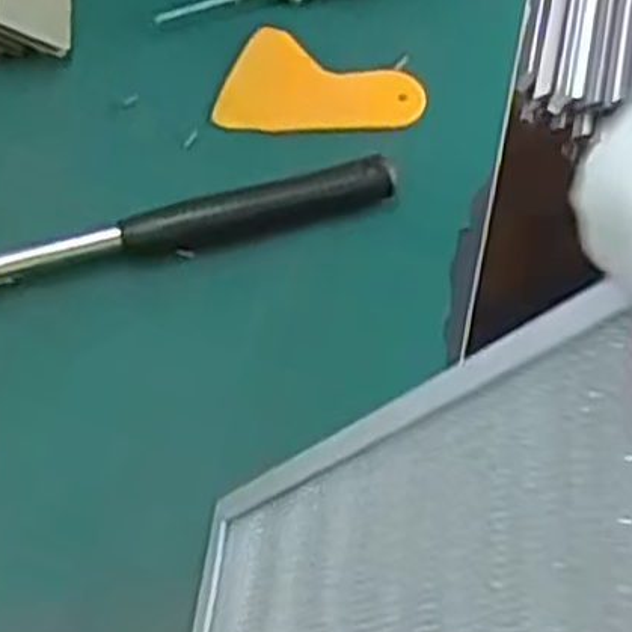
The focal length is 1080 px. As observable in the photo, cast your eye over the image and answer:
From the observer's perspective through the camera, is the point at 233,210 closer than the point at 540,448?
No

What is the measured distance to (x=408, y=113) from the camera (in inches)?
22.04

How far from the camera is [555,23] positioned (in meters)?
0.730

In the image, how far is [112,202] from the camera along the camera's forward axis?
0.548 meters

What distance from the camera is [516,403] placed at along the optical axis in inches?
11.81

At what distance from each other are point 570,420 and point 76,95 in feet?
1.201

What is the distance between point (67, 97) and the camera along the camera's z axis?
561mm

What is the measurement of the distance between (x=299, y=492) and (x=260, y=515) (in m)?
0.028

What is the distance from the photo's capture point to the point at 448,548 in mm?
316

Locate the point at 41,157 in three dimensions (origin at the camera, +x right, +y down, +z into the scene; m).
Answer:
(-0.139, -0.080, 0.549)

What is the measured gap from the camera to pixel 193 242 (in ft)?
1.682

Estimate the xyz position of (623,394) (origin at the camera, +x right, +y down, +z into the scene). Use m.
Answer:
(0.079, 0.020, 0.274)

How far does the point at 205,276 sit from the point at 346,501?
194 mm

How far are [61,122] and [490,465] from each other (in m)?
0.339

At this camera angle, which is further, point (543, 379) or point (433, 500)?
point (433, 500)

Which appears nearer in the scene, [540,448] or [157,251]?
[540,448]

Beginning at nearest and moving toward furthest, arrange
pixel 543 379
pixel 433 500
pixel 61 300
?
1. pixel 543 379
2. pixel 433 500
3. pixel 61 300

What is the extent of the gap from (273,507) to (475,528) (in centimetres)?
11.0

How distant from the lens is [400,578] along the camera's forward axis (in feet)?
1.077

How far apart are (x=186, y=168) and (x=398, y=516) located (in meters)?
0.270

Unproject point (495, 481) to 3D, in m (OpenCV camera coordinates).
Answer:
(0.051, 0.047, 0.306)

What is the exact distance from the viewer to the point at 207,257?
0.520 m

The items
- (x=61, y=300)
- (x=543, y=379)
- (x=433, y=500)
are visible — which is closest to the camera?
(x=543, y=379)
